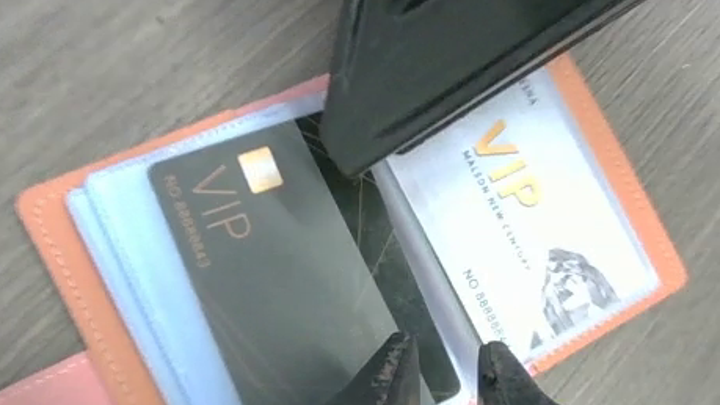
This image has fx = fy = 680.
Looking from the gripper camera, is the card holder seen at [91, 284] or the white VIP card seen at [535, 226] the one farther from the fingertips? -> card holder
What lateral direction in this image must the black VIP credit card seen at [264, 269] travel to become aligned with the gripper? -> right
